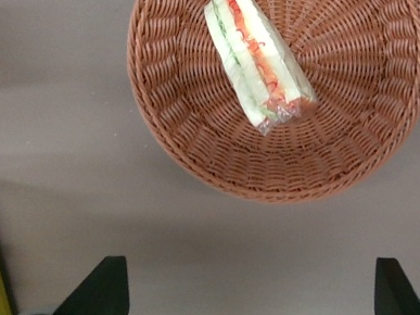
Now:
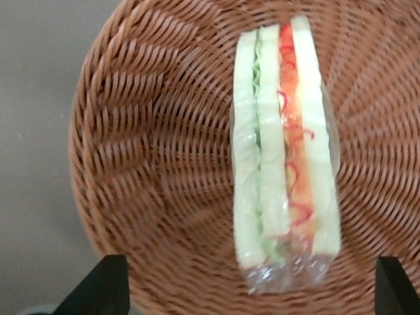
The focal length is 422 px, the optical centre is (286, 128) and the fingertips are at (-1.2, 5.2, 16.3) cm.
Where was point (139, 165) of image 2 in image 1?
[189, 116]
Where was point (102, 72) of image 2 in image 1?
[140, 70]
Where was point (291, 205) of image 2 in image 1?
[267, 84]
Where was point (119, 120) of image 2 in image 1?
[163, 93]
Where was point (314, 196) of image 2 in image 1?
[275, 73]
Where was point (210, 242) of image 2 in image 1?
[254, 142]
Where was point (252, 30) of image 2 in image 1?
[209, 2]
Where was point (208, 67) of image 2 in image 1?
[197, 37]
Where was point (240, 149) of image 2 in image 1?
[229, 70]
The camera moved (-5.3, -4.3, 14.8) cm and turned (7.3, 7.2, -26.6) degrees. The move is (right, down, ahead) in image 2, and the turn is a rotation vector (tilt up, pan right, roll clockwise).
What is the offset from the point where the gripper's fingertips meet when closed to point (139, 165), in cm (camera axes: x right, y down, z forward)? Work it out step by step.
Match in image 1: (189, 116)
Lens distortion: small
Corrected for the turn = (189, 116) rotated by (-7.3, -7.2, 26.6) degrees = (137, 112)
Parallax in y = 112 - 165 = -53 px
Pixels from centre = 112 - 128 = -16 px
Depth = (focal length * move down - pixels from centre * move ahead) / parallax = (422 * (-4.3) - (-16) * 14.8) / (-53) = (-1814.6 - (-236.8)) / (-53) = -1577.8 / (-53) = 29.8 cm
Right of the camera = (x - centre x) * depth / focal length = (139 - 286) * 29.8 / 422 = -10.4 cm
Down from the camera = (y - centre y) * depth / focal length = (165 - 128) * 29.8 / 422 = 2.6 cm
From the fingertips = (right, down, depth) - fingertips = (-10.4, 2.6, 29.8) - (-1.2, 5.2, 16.3) = (-9.2, -2.6, 13.5) cm
Between the fingers? no
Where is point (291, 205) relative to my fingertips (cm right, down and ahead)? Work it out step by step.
Match in image 1: (267, 84)
Lens distortion: small
Corrected for the turn = (267, 84) rotated by (-7.3, -7.2, 26.6) degrees = (225, 120)
Parallax in y = 120 - 205 = -85 px
Pixels from centre = 120 - 128 = -8 px
Depth = (focal length * move down - pixels from centre * move ahead) / parallax = (422 * (-4.3) - (-8) * 14.8) / (-85) = (-1814.6 - (-118.4)) / (-85) = -1696.2 / (-85) = 20.0 cm
Right of the camera = (x - centre x) * depth / focal length = (291 - 286) * 20.0 / 422 = 0.2 cm
Down from the camera = (y - centre y) * depth / focal length = (205 - 128) * 20.0 / 422 = 3.6 cm
From the fingertips = (right, down, depth) - fingertips = (0.2, 3.6, 20.0) - (-1.2, 5.2, 16.3) = (1.4, -1.6, 3.7) cm
Between the fingers? no
